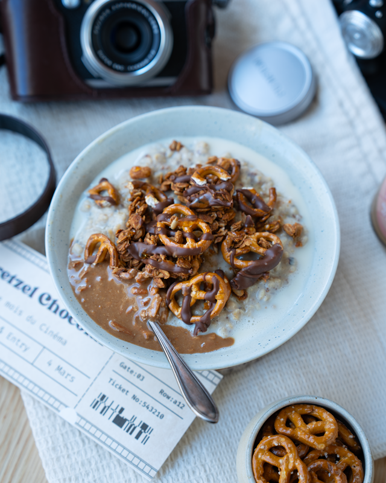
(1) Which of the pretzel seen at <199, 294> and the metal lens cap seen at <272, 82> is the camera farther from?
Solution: Farther: the metal lens cap
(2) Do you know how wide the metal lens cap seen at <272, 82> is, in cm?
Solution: 5.4 cm wide.
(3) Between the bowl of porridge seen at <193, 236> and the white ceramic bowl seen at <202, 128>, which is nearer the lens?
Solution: The bowl of porridge is nearer the lens.
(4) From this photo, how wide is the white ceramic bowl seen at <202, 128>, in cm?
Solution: About 16.3 cm.
